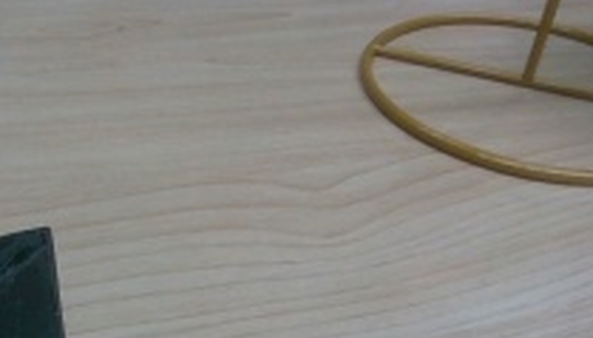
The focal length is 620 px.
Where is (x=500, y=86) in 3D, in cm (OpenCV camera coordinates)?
(9.8, -3.9, 29.9)

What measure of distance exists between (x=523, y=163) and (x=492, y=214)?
3.2cm

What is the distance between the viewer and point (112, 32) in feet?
1.07

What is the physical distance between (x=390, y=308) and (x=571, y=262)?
0.07 meters

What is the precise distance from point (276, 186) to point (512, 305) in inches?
3.60

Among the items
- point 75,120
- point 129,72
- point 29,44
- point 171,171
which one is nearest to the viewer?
point 171,171

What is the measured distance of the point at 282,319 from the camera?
0.17 meters

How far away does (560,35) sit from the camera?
0.35 meters

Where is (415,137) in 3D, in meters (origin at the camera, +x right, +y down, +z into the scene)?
(0.049, -0.012, 0.256)

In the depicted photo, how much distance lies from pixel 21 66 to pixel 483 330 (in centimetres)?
23.5

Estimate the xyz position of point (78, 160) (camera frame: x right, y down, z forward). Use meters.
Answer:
(-0.082, -0.003, 0.233)

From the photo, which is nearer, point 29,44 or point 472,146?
point 472,146

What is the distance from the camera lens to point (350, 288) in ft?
0.60

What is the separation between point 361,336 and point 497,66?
196 millimetres

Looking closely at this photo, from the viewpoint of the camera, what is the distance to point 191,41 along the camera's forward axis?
324 millimetres

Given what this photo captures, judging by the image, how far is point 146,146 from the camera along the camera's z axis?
243 mm

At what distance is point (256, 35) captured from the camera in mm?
332

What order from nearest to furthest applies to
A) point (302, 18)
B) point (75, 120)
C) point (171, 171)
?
point (171, 171) < point (75, 120) < point (302, 18)

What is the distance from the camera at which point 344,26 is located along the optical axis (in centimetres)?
34.8

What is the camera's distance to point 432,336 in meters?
0.17

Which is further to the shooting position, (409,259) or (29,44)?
(29,44)

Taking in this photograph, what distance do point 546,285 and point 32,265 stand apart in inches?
6.27

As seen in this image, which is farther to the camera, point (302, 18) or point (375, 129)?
point (302, 18)
